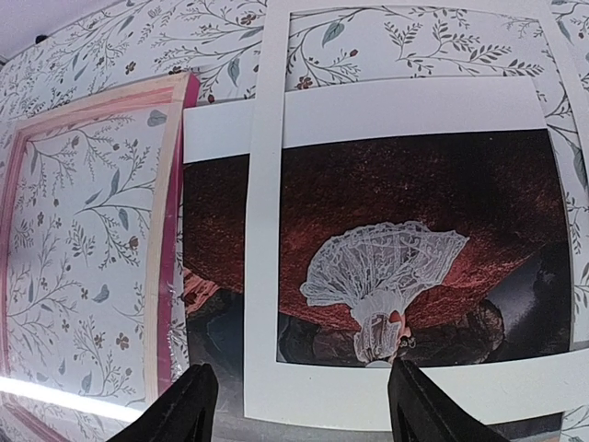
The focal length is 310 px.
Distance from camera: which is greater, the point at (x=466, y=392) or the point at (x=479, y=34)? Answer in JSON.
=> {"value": "point at (x=479, y=34)"}
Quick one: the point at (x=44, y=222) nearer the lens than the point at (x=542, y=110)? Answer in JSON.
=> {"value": false}
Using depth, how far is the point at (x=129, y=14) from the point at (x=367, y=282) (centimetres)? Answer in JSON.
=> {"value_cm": 43.8}
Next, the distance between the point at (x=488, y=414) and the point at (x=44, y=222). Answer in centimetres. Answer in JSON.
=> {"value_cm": 48.1}
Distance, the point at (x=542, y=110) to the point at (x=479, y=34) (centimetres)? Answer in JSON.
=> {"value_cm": 8.9}
